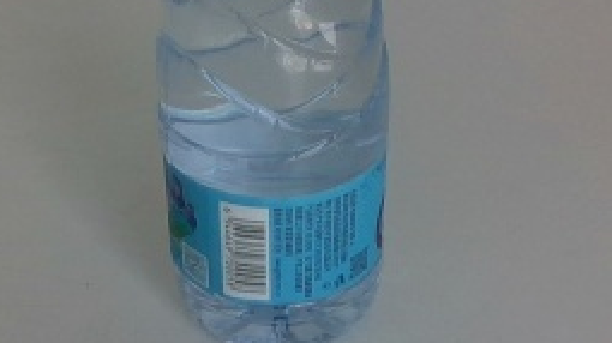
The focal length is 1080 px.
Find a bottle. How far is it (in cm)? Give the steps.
Position in the image: (270, 44)
Opposite edges: (159, 64), (387, 64)
Apparent size = 387 − 159 = 228 px
Physical size ≈ 6.1 cm
Depth = focal length × physical size ÷ apparent size = 1080 × 6.1 ÷ 228 = 28.9 cm
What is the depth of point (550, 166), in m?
0.41
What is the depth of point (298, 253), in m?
0.30
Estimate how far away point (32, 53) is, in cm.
49.6
